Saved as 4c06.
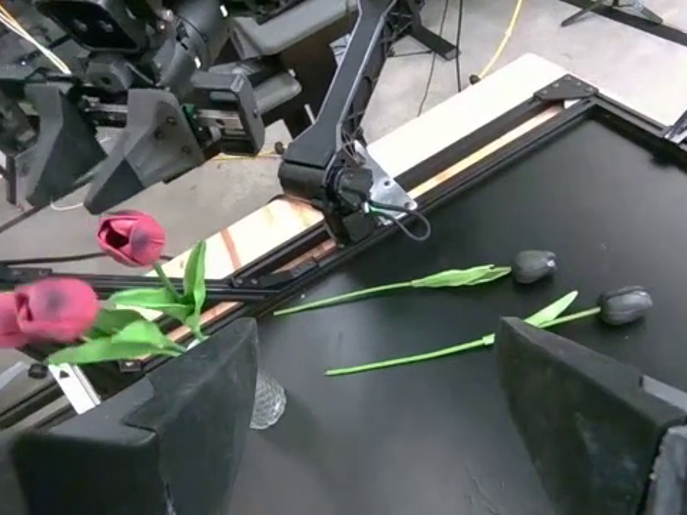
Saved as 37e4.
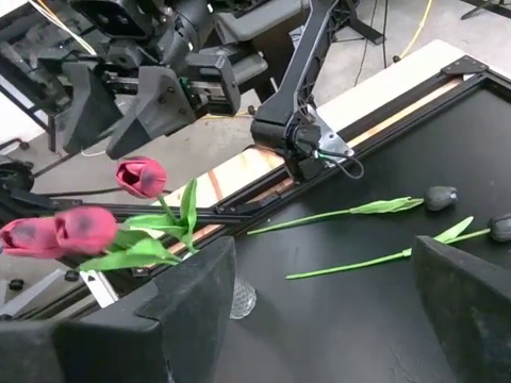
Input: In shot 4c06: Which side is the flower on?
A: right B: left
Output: B
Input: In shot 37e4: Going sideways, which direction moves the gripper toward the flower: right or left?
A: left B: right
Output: A
